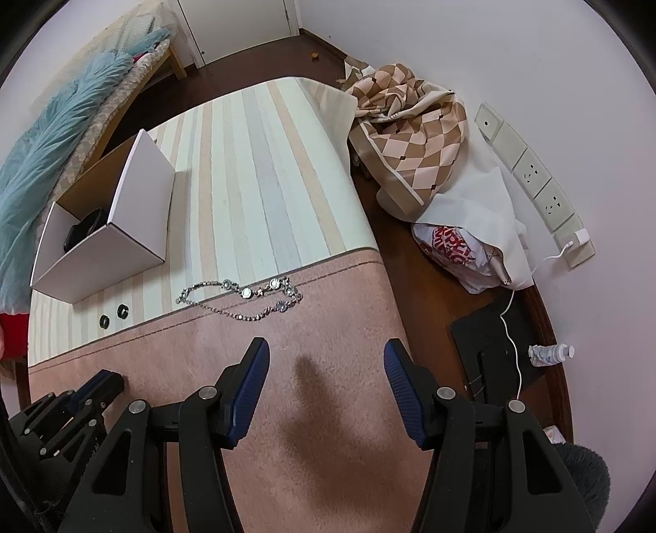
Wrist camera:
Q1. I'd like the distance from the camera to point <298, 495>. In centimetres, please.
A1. 11.9 centimetres

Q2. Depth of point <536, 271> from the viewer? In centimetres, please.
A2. 46.9 centimetres

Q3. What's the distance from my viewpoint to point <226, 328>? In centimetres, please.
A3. 16.3 centimetres

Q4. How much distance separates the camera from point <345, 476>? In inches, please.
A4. 4.8 inches

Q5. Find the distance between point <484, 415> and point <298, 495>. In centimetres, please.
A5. 13.2 centimetres

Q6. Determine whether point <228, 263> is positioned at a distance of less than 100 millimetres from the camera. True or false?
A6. false

